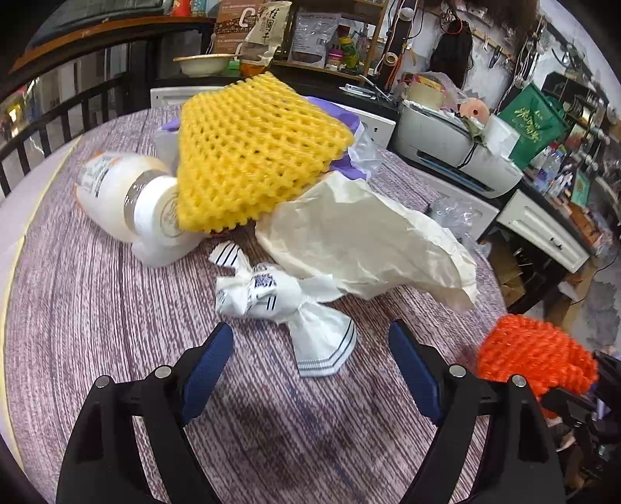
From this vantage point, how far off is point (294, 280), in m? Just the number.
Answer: 0.11
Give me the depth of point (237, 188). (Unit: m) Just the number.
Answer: 0.10
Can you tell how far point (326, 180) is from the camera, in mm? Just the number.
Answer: 104
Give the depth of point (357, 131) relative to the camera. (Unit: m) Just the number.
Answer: 0.16
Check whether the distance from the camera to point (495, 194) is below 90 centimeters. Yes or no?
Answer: Yes.
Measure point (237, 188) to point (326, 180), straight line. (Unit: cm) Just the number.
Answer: 4
